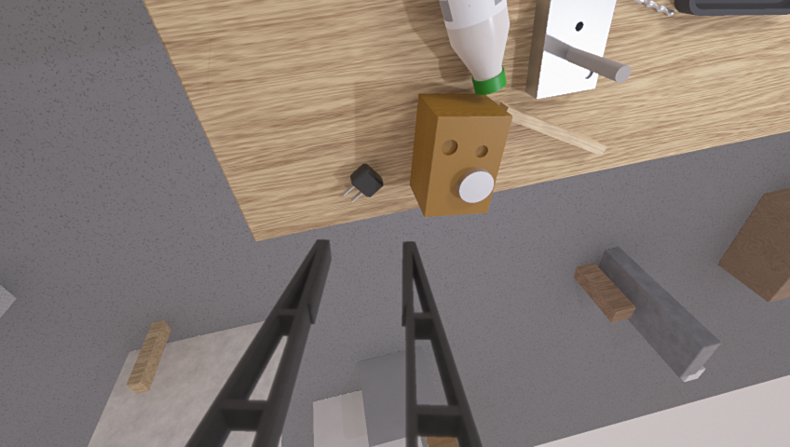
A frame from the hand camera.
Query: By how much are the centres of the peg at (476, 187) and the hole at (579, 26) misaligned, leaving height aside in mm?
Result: 163 mm
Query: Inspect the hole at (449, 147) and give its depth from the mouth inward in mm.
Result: 4 mm
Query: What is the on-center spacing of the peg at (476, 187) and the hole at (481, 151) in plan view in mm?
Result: 34 mm
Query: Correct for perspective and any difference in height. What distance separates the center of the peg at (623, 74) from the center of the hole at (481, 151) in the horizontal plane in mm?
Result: 121 mm
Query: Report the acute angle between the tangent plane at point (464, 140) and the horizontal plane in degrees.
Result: 0 degrees
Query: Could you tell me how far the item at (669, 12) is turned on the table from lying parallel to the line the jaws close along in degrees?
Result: 16 degrees
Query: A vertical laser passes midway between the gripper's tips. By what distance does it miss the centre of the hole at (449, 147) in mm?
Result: 119 mm
